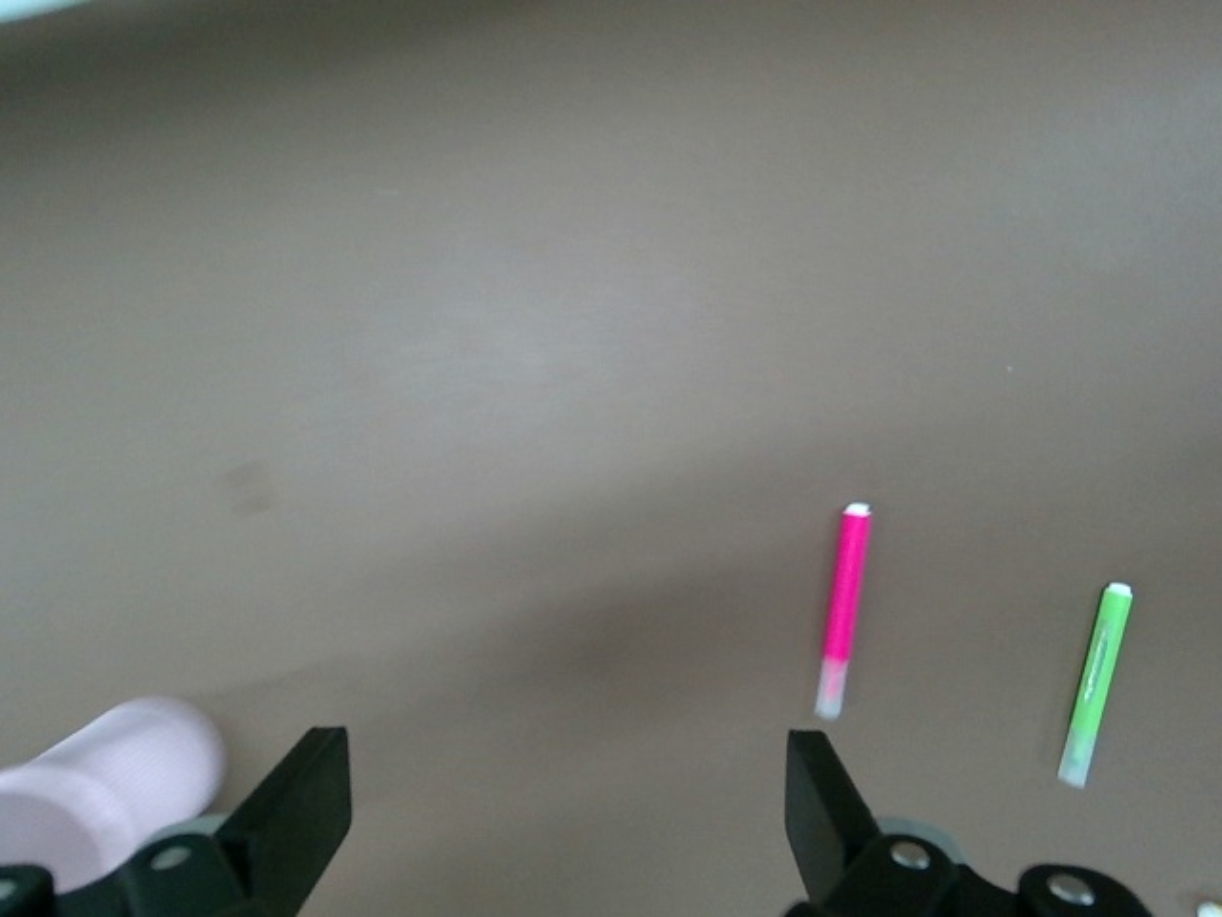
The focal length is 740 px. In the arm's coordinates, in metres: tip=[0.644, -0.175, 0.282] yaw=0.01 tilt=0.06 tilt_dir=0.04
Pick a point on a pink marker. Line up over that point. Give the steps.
Pink marker: at (854, 524)
Where the gripper would land: (570, 531)
Gap right in the picture ≈ 0.170 m
Gap up in the picture ≈ 0.000 m
Picture right, in the arm's axes = (cos(yaw), sin(yaw)) = (cos(0.01), sin(0.01)) = (1.000, 0.010)
Picture up, in the arm's axes = (-sin(yaw), cos(yaw)) = (-0.010, 1.000)
Move = gap right × picture right + gap up × picture up = 0.170 × (1.000, 0.010) + 0.000 × (-0.010, 1.000) = (0.170, 0.002) m
Goal = tip + move = (0.644, -0.175) + (0.170, 0.002) = (0.814, -0.173) m
Length of the move = √(0.170² + 0.002²) = 0.170 m
Already lined up (within 0.02 m)? 0.170 ≥ 0.02, so no
